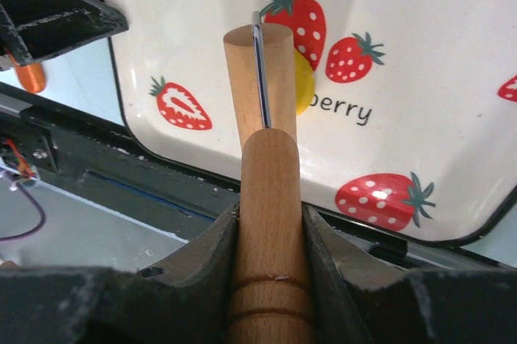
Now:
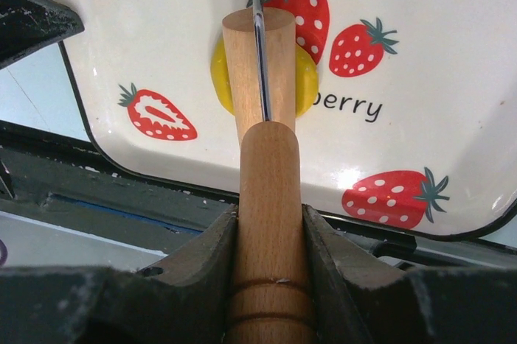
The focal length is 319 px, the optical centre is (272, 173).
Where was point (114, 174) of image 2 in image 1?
[141, 157]
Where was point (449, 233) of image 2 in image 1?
[434, 240]
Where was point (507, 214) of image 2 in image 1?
[489, 225]
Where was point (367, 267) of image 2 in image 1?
on the gripper
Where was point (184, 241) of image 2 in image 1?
[194, 225]
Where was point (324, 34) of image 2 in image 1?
[322, 44]
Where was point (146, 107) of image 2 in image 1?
[171, 98]
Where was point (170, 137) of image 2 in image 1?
[189, 126]
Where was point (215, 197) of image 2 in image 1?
[225, 185]
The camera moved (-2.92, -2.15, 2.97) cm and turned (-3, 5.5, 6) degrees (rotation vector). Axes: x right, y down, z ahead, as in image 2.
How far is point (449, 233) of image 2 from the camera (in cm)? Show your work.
Match in image 1: (434, 240)
Lens distortion: small
With the camera's turn undone = (434, 240) rotated by (3, -5.5, -6) degrees = (401, 205)
Disparity in x = 401 - 449 = -48 px
Pixels from centre = 401 - 272 = 129 px
Depth = (focal length * move right - pixels from centre * move ahead) / disparity = (319 * (-2.92) - 129 * 2.97) / (-48) = (-931.48 - 383.13) / (-48) = -1314.61 / (-48) = 27.4 cm
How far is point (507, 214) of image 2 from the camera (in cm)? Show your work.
Match in image 1: (489, 225)
Lens distortion: small
With the camera's turn undone = (489, 225) rotated by (3, -5.5, -6) degrees = (449, 186)
Disparity in x = 449 - 507 = -58 px
Pixels from centre = 449 - 272 = 177 px
Depth = (focal length * move right - pixels from centre * move ahead) / disparity = (319 * (-2.92) - 177 * 2.97) / (-58) = (-931.48 - 525.69) / (-58) = -1457.17 / (-58) = 25.1 cm
